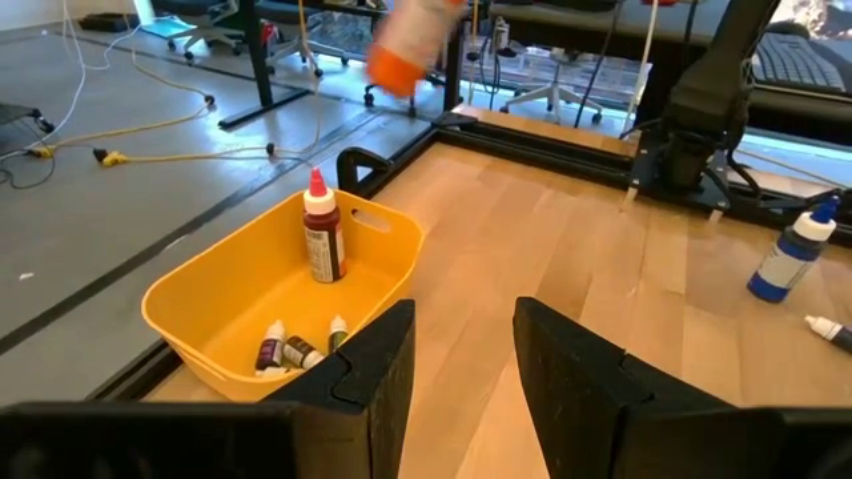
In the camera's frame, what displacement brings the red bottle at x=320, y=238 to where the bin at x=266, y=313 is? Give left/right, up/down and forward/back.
Left: 49 millimeters, down: 70 millimeters and back: 3 millimeters.
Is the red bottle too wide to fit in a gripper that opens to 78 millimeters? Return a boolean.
False
